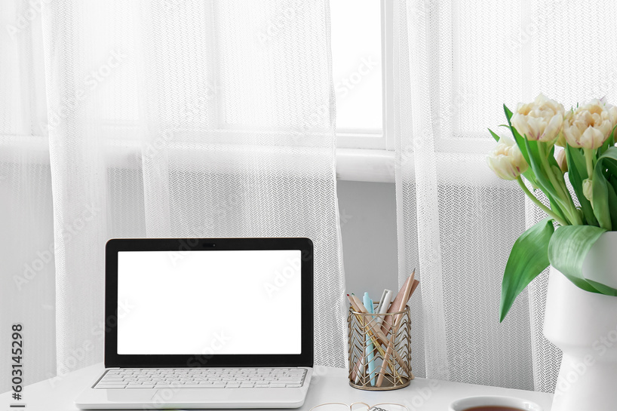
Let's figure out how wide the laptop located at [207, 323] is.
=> Approximately 0.9 ft
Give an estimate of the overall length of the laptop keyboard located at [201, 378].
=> Approximately 0.9 ft
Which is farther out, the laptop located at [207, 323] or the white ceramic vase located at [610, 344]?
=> The laptop
